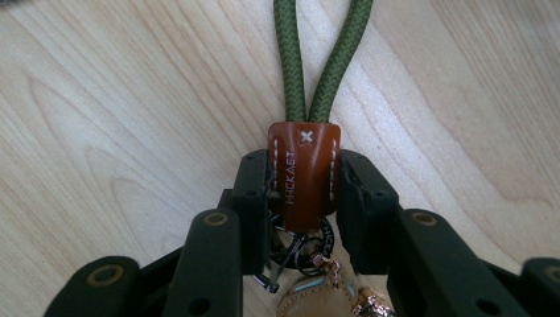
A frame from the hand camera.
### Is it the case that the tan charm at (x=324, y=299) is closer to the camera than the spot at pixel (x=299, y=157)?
No.

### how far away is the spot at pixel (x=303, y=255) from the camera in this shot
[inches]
3.6 in.

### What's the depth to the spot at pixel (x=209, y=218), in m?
0.069 m.

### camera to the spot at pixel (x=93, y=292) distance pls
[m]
0.052 m.

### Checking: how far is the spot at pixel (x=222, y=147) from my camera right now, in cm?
10.8 cm.

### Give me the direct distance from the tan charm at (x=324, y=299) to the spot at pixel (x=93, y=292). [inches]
3.4 in.

